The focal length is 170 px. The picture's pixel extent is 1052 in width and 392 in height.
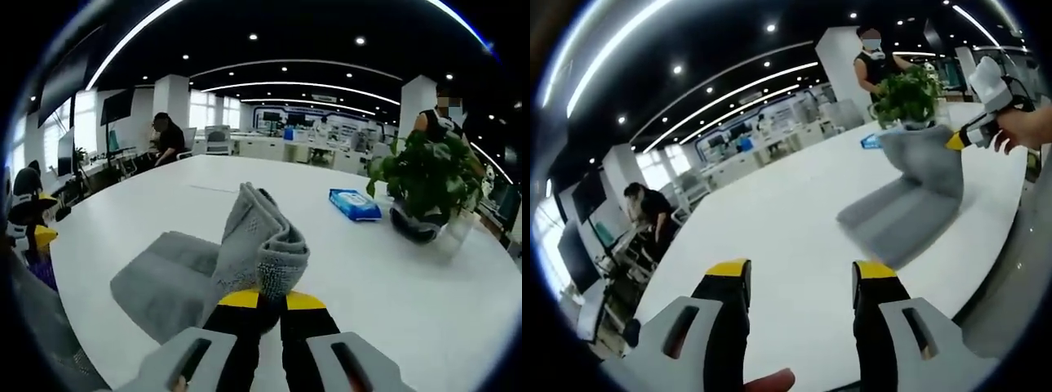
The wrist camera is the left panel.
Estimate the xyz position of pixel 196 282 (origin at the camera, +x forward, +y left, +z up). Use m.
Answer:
(0.223, 0.105, -0.109)

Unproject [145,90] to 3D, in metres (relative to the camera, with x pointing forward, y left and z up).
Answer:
(2.759, 3.117, 3.014)

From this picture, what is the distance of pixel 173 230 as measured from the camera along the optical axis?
33.6cm

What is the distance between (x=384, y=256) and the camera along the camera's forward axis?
0.292 m

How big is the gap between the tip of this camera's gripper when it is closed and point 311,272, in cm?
15.3

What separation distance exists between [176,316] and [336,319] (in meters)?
0.205

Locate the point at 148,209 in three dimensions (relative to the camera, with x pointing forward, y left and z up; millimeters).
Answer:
(409, 344, -3)

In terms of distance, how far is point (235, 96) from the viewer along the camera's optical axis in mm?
5175

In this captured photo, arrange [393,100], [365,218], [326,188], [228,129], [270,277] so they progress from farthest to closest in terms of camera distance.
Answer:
1. [393,100]
2. [228,129]
3. [326,188]
4. [365,218]
5. [270,277]

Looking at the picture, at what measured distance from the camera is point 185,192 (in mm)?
537

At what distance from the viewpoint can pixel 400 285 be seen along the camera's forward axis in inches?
8.53

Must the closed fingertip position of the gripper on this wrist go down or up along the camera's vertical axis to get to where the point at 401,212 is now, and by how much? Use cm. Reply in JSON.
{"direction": "up", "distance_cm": 4.5}

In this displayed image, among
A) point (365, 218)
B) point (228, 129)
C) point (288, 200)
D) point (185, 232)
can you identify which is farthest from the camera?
point (228, 129)

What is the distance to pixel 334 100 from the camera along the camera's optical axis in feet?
15.597

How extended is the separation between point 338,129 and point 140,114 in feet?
19.469

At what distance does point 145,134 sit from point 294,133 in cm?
361.6

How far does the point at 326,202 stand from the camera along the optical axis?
1.748ft

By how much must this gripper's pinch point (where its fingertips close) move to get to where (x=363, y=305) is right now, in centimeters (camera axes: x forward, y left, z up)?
(6.7, -12.9, -8.6)

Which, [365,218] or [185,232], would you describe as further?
[365,218]

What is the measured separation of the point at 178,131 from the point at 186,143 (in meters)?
0.198

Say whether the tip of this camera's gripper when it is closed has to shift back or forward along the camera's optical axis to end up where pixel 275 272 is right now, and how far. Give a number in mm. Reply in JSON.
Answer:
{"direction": "back", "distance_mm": 29}

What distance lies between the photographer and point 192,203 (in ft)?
1.503

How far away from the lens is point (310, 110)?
16.870 feet

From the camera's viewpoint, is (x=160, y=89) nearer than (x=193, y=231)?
No

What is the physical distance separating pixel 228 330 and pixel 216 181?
0.629m

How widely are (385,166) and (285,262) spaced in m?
0.479

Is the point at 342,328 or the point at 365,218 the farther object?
the point at 365,218
